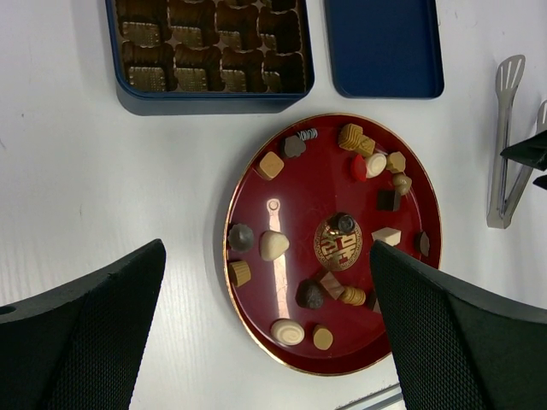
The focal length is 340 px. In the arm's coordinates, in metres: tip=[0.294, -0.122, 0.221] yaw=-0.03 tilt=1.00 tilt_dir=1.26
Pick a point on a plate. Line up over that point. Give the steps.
Plate: pixel (316, 184)
Going straight down, the gripper lands at: (186, 237)
Gap right in the picture: about 0.149 m
Gap up in the picture: about 0.061 m
Picture right, in the arm's axes = (cos(yaw), sin(yaw)) = (cos(-0.03), sin(-0.03)) = (1.000, -0.030)
Picture up, in the arm's axes = (-sin(yaw), cos(yaw)) = (0.030, 1.000)
Move = gap right * picture right + gap up * picture up = 0.149 * (1.000, -0.030) + 0.061 * (0.030, 1.000) = (0.151, 0.057) m
New position = tip + move = (0.294, -0.122) + (0.151, 0.057) = (0.445, -0.065) m
Length of the move = sqrt(0.151^2 + 0.057^2) = 0.161 m
Lined up already (within 0.02 m)? 0.161 >= 0.02, so no
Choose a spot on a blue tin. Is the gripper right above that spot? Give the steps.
Blue tin: pixel (209, 101)
Going straight down, the gripper lands at: (186, 237)
Gap right in the picture: about 0.009 m
Gap up in the picture: about 0.123 m
Picture right, in the arm's axes = (cos(yaw), sin(yaw)) = (cos(-0.03), sin(-0.03)) = (1.000, -0.030)
Picture up, in the arm's axes = (-sin(yaw), cos(yaw)) = (0.030, 1.000)
Move = gap right * picture right + gap up * picture up = 0.009 * (1.000, -0.030) + 0.123 * (0.030, 1.000) = (0.013, 0.123) m
New position = tip + move = (0.294, -0.122) + (0.013, 0.123) = (0.307, 0.001) m
Length of the move = sqrt(0.013^2 + 0.123^2) = 0.124 m
Lined up (within 0.02 m)? 0.124 >= 0.02, so no
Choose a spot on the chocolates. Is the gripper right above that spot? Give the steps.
Chocolates: pixel (373, 164)
Going straight down, the gripper lands at: (186, 237)
Gap right in the picture: about 0.224 m
Gap up in the picture: about 0.088 m
Picture right, in the arm's axes = (cos(yaw), sin(yaw)) = (cos(-0.03), sin(-0.03)) = (1.000, -0.030)
Picture up, in the arm's axes = (-sin(yaw), cos(yaw)) = (0.030, 1.000)
Move = gap right * picture right + gap up * picture up = 0.224 * (1.000, -0.030) + 0.088 * (0.030, 1.000) = (0.227, 0.081) m
New position = tip + move = (0.294, -0.122) + (0.227, 0.081) = (0.521, -0.041) m
Length of the move = sqrt(0.227^2 + 0.081^2) = 0.241 m
Lined up (within 0.02 m)? 0.241 >= 0.02, so no
